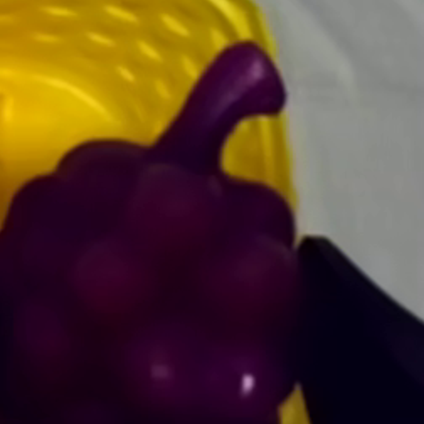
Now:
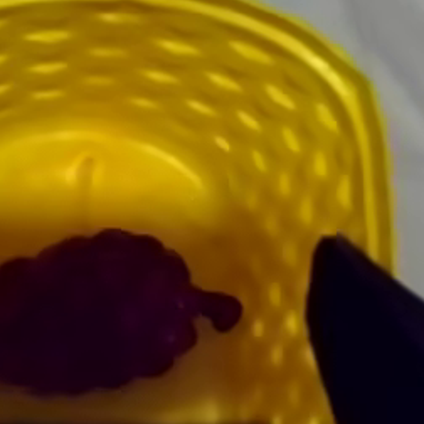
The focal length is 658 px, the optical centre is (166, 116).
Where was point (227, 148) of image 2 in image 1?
[131, 78]
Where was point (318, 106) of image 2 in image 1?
[212, 32]
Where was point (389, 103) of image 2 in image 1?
[296, 30]
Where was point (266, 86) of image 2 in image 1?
[161, 15]
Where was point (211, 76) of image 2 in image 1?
[108, 9]
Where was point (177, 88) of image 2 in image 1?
[77, 22]
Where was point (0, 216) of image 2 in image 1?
out of view
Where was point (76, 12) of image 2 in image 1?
out of view
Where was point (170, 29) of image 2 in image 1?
out of view
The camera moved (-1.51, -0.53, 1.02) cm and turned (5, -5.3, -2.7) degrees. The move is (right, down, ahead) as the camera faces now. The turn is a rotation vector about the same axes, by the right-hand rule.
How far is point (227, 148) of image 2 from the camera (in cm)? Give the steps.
In image 1: (131, 78)
Lens distortion: small
Corrected for the turn = (131, 78) rotated by (-5, 5.3, 2.7) degrees = (192, 135)
Parallax in x = 192 - 227 = -35 px
Pixels from centre = 192 - 166 = 26 px
Depth = (focal length * move right - pixels from centre * move ahead) / parallax = (658 * (-1.51) - 26 * 1.02) / (-35) = (-993.58 - 26.52) / (-35) = -1020.1 / (-35) = 29.1 cm
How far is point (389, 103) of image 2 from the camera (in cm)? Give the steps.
In image 1: (296, 30)
Lens distortion: too large to triangulate
Depth ≈ 34.5 cm
